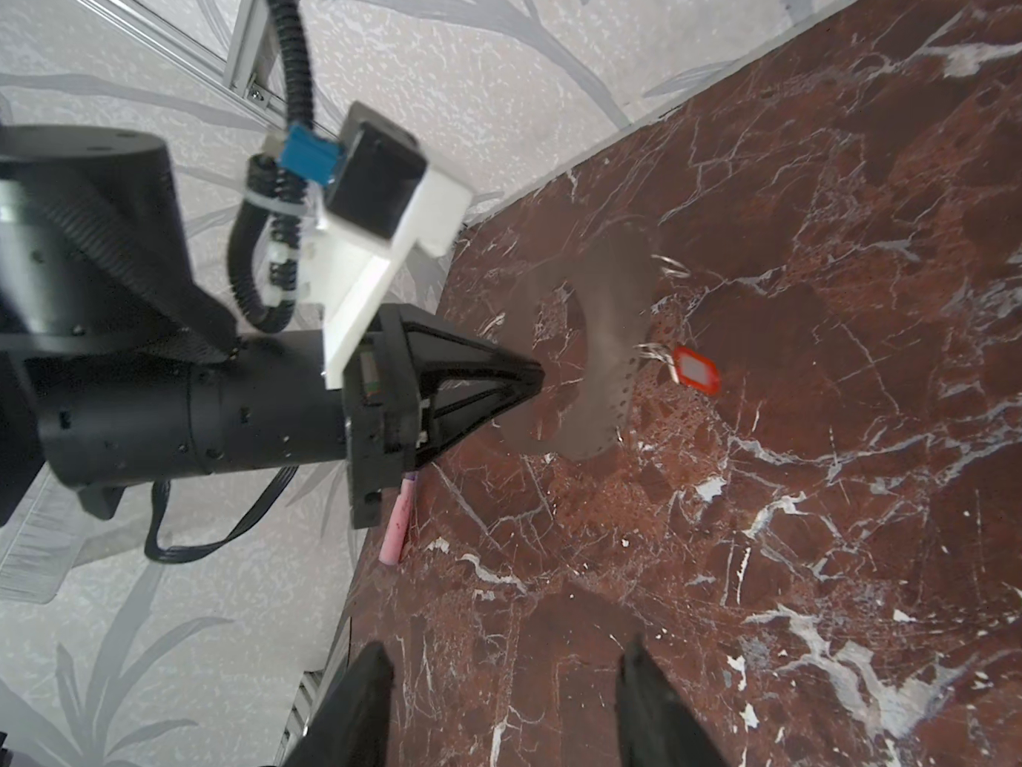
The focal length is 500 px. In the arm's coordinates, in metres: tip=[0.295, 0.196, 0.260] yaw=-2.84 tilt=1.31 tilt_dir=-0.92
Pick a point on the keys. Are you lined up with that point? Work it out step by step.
Keys: at (696, 369)
Going straight down, the gripper lands at: (943, 742)
Gap right in the image ≈ -0.052 m
Gap up in the image ≈ 0.227 m
Image right, in the arm's axes = (cos(yaw), sin(yaw)) = (cos(-2.84), sin(-2.84)) = (-0.955, -0.297)
Image up, in the arm's axes = (-sin(yaw), cos(yaw)) = (0.297, -0.955)
Move = gap right × image right + gap up × image up = -0.052 × (-0.955, -0.297) + 0.227 × (0.297, -0.955) = (0.117, -0.201) m
New position = tip + move = (0.295, 0.196) + (0.117, -0.201) = (0.412, -0.005) m
Distance to move = √(0.117² + (-0.201)²) = 0.233 m
Lined up (within 0.02 m)? 0.233 ≥ 0.02, so no
